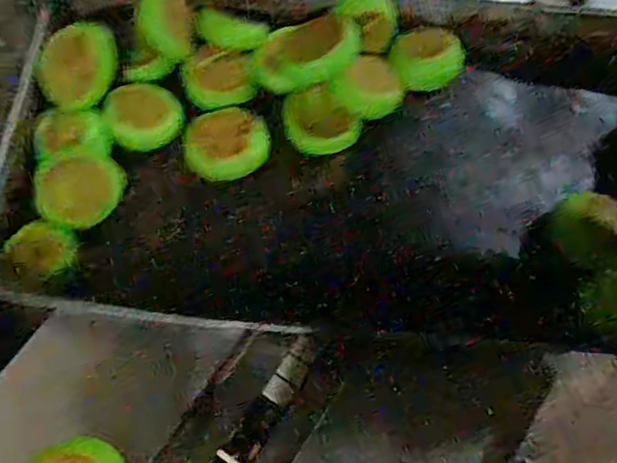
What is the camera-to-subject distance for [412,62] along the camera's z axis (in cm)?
63.7

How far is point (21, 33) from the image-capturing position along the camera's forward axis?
1.843 feet

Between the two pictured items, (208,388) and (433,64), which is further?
(433,64)

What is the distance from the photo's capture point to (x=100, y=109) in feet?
1.99

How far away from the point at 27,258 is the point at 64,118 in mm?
146

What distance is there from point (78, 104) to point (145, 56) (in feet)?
0.29

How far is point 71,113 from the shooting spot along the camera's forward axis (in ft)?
1.92

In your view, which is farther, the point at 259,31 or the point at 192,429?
the point at 259,31

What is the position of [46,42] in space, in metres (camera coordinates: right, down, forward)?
(-0.261, -0.188, 0.577)

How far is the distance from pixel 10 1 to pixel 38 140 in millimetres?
134

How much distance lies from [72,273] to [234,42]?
0.29 m

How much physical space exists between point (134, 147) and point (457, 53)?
36.8 cm

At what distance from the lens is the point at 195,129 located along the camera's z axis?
616 millimetres

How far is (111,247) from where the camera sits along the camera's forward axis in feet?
1.92

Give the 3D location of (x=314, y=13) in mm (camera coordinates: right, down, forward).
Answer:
(7, -233, 620)

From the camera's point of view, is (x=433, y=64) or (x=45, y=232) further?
(x=433, y=64)

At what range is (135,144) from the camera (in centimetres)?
61.2

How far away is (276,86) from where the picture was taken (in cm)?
62.4

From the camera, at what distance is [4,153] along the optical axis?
54.7 centimetres

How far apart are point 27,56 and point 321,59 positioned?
293 mm

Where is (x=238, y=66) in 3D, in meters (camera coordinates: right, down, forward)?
(-0.075, -0.177, 0.626)
